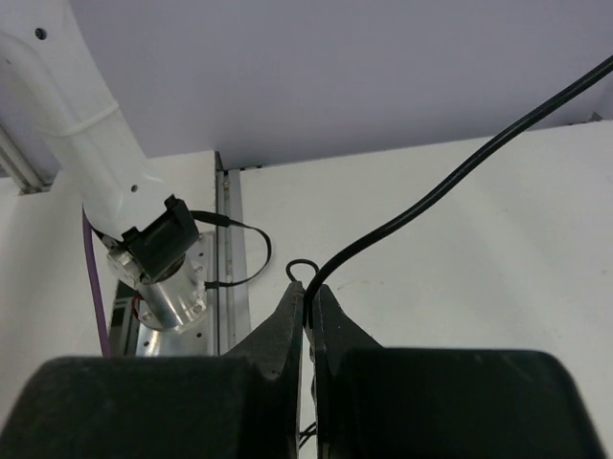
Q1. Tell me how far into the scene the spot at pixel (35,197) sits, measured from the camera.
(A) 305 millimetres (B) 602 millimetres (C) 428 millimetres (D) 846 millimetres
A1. (B)

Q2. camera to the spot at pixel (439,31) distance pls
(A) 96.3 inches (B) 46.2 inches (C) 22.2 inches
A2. (C)

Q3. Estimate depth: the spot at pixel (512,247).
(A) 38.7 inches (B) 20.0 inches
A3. (B)

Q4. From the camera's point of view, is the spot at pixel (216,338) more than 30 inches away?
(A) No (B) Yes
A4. (A)

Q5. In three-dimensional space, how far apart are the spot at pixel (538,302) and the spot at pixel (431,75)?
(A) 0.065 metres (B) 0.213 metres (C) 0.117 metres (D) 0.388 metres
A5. (D)

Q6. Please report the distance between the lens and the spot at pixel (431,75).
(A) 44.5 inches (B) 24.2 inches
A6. (B)

